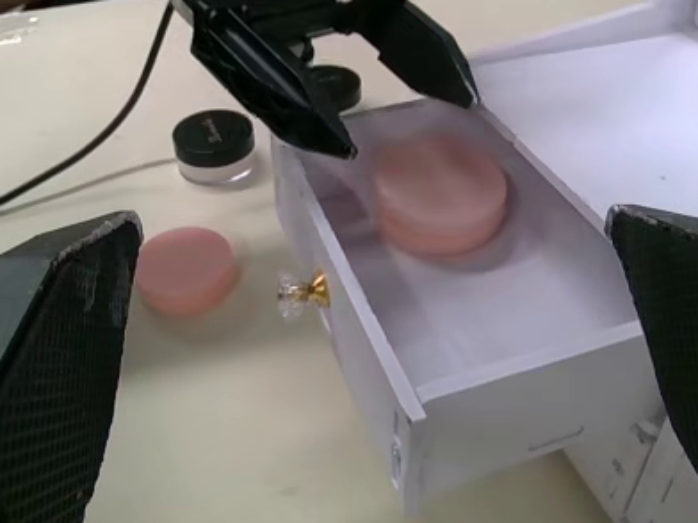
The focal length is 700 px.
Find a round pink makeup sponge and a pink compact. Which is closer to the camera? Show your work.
Round pink makeup sponge: pixel (189, 267), depth ≈ 36.3 cm
Pink compact: pixel (438, 184), depth ≈ 28.0 cm
Comparison: 28.0 < 36.3
Closer to the camera: pink compact
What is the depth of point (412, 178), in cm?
28.2
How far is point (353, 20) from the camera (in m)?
0.305
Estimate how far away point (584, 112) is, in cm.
27.5
